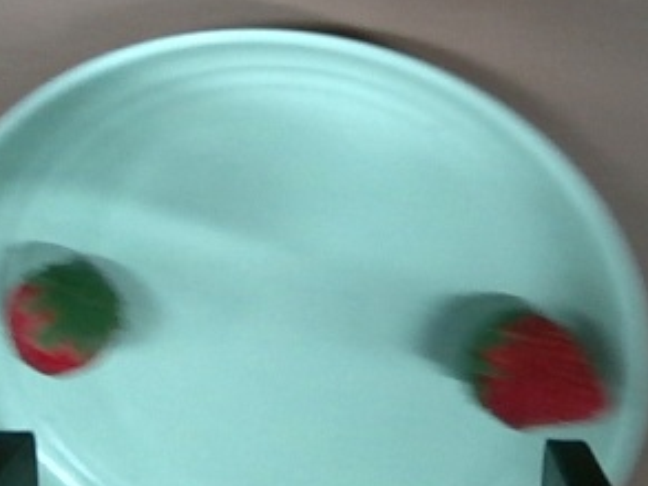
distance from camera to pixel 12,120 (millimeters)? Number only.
213

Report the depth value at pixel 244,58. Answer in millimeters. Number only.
212

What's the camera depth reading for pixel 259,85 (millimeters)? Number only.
220

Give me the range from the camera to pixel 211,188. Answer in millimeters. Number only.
239

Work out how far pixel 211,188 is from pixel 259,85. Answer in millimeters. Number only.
35

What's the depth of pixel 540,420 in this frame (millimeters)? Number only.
235

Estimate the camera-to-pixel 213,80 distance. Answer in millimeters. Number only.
220

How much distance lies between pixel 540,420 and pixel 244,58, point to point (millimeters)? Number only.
124

